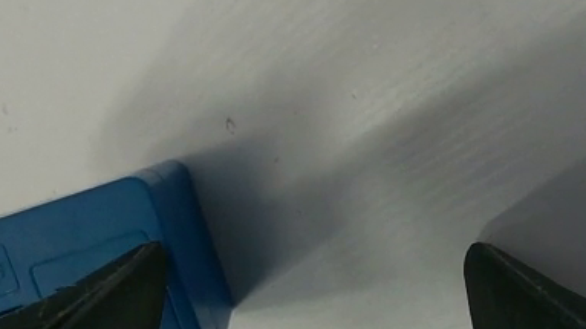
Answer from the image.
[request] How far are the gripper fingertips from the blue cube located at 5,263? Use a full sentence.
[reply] The blue cube located at 5,263 lies roughly 78 millimeters from the fingertips.
